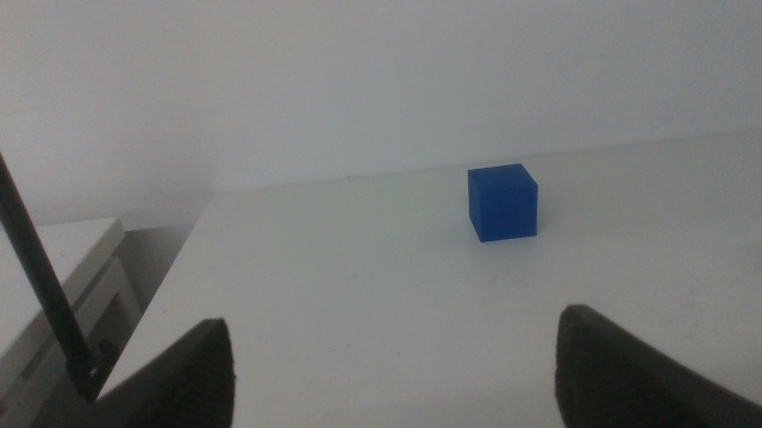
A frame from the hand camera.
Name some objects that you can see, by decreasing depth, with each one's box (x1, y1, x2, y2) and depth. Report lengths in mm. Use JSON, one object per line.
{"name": "white drawer cabinet", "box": [0, 219, 140, 428], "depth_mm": 591}
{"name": "blue cube", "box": [468, 164, 538, 243], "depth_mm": 465}

